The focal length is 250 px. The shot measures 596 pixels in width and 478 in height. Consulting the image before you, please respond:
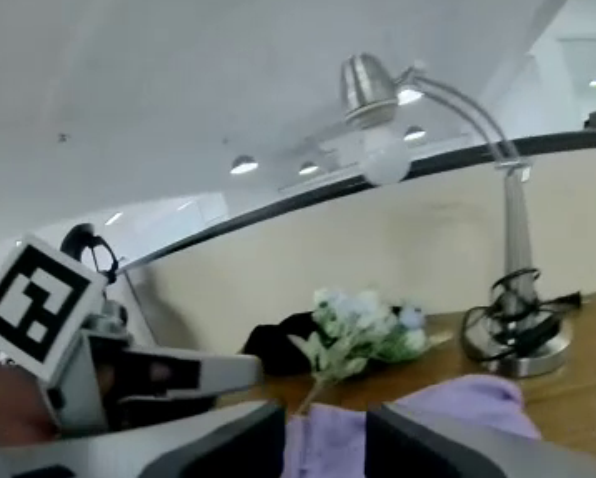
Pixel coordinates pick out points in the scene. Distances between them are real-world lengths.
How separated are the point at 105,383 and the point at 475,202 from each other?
492 millimetres

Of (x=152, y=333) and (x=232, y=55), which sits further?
(x=232, y=55)

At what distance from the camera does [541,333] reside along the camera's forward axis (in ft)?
0.632

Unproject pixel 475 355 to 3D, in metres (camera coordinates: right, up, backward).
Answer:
(0.231, -0.147, -0.255)

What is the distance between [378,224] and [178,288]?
62.8 centimetres

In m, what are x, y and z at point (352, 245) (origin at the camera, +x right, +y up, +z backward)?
(0.102, -0.011, -0.468)

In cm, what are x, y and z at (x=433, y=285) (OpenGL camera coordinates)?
(24.4, -7.9, -40.5)

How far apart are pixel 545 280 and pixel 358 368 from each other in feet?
1.183

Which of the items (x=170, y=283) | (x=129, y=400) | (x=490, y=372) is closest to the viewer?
(x=129, y=400)

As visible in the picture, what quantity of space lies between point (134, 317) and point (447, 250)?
1.164 metres

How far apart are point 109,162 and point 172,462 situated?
185.22 inches

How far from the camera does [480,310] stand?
1.056 feet

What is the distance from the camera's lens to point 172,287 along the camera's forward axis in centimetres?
76.3

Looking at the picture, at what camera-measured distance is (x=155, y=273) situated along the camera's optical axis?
2.612ft

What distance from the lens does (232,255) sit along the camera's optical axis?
613mm

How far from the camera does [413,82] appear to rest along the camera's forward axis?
21.5cm

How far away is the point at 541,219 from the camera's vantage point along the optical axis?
11.99 inches

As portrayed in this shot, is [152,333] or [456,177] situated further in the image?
[152,333]

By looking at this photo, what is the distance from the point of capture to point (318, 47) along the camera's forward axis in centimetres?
322.1

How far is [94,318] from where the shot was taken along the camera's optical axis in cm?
12.3

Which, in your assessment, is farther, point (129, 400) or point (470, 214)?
point (470, 214)

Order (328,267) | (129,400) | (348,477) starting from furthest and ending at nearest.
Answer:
(328,267), (348,477), (129,400)

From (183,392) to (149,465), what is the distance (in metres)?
0.105
